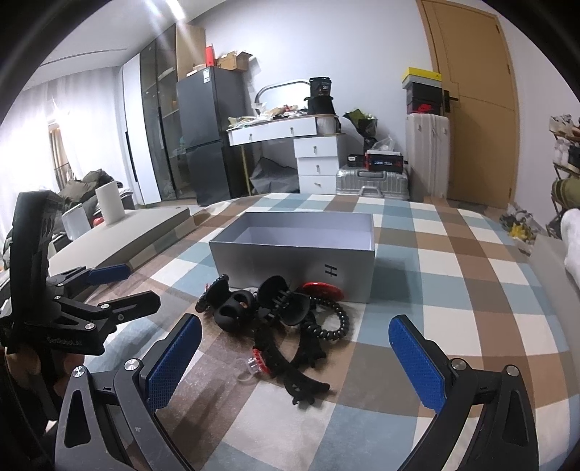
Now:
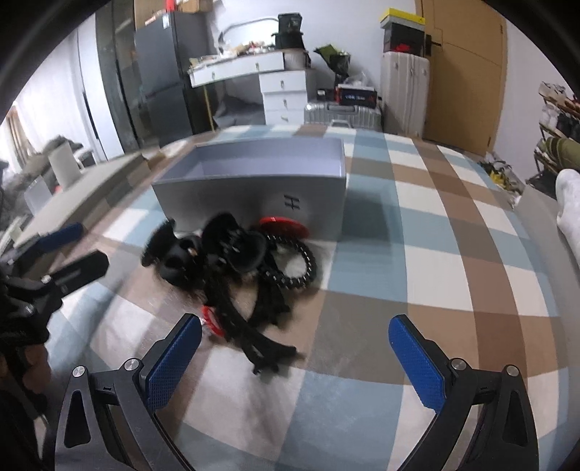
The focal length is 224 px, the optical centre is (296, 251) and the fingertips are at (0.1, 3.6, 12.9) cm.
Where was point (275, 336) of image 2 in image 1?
[313, 376]
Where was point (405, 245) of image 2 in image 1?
[424, 305]
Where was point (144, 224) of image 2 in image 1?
[192, 274]
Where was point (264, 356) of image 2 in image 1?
[301, 391]
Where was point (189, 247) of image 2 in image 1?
[241, 301]
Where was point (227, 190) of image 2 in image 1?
[275, 255]
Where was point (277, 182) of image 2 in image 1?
[318, 252]
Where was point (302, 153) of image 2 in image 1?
[337, 227]
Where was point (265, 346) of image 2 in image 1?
[304, 382]
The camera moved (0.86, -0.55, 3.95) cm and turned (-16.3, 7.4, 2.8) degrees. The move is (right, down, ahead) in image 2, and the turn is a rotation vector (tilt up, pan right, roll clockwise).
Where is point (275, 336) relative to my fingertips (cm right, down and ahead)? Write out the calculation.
Match in image 1: (313, 376)
Lens distortion: too large to triangulate
Depth by eye ≈ 14.2 cm
Right of the camera ≈ -1.4 cm
Down from the camera ≈ 5.7 cm
From the fingertips = (right, down, depth) - fingertips = (-1.4, 5.7, 14.2) - (0.1, 3.6, 12.9) = (-1.5, 2.1, 1.3) cm
Would closing now pinch that exact spot? no
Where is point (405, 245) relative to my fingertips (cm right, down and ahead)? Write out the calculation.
Match in image 1: (424, 305)
Lens distortion: too large to triangulate
Depth by eye ≈ 19.3 cm
Right of the camera ≈ 10.2 cm
Down from the camera ≈ -0.6 cm
From the fingertips = (right, down, depth) - fingertips = (10.2, -0.6, 19.3) - (0.1, 3.6, 12.9) = (10.1, -4.2, 6.4) cm
Would closing now pinch that exact spot? no
